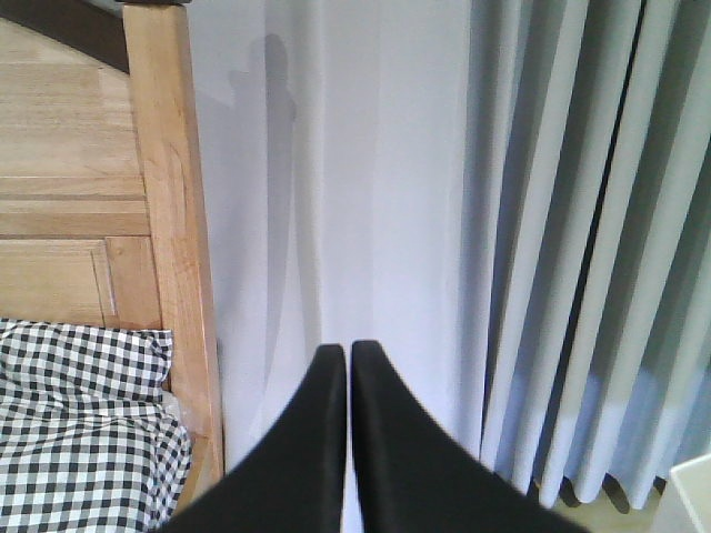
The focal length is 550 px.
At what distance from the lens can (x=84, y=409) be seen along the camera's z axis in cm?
72.9

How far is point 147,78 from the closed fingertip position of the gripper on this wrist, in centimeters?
64.0

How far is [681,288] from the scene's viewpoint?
3.475 ft

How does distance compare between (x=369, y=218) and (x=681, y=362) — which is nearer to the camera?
(x=369, y=218)

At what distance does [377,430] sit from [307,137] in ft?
2.377

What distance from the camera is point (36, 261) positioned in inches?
30.17

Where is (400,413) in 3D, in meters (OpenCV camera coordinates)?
(0.009, 0.027, 0.087)

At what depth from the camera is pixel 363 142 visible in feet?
2.700

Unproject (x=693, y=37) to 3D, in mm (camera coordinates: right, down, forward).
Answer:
(553, -325, 878)

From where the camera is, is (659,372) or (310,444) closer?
(310,444)

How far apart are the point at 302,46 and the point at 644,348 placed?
0.864 meters

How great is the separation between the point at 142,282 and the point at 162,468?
24.8 cm

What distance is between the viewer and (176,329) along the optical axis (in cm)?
79.7

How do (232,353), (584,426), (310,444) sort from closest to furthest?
1. (310,444)
2. (232,353)
3. (584,426)

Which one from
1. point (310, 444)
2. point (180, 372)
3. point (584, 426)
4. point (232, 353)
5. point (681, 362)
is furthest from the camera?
point (584, 426)

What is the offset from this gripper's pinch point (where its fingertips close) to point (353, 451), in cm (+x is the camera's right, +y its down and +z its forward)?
(0.2, 1.6, 0.1)

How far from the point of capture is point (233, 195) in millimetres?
871

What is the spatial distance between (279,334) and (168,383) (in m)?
0.189

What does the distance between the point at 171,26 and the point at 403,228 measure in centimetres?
43.4

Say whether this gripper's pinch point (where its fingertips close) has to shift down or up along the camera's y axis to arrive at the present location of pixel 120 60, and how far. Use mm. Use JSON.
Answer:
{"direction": "up", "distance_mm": 251}

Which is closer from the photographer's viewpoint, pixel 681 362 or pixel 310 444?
pixel 310 444

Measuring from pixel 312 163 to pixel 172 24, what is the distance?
24.9 cm

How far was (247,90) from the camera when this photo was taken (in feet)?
2.709

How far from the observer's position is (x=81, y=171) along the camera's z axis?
72.4cm

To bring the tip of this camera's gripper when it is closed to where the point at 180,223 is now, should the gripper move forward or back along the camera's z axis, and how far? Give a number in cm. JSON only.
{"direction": "forward", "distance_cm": 62.0}

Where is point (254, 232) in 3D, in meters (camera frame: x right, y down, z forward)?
(-0.144, -0.016, 0.890)

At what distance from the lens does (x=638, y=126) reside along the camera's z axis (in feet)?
2.925
